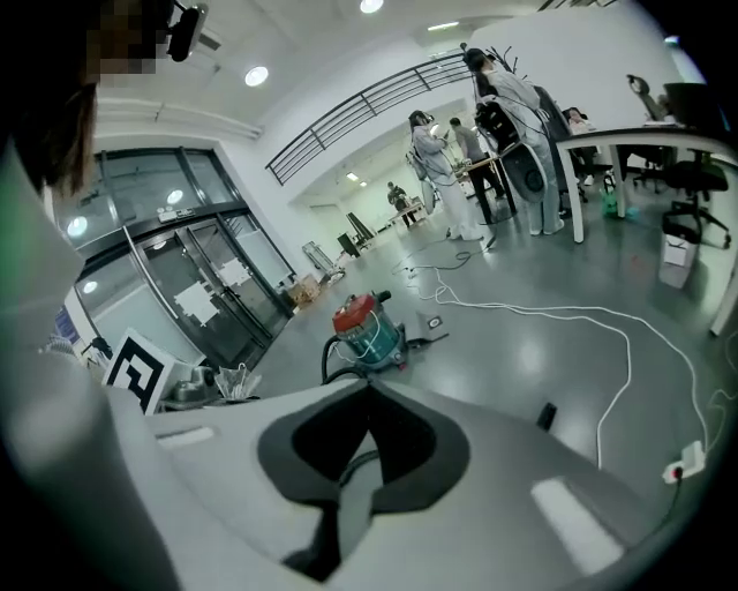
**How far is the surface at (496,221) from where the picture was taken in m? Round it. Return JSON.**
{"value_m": 1.8}

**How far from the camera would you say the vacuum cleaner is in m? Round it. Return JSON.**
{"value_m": 0.9}

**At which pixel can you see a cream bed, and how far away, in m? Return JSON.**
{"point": null, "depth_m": null}

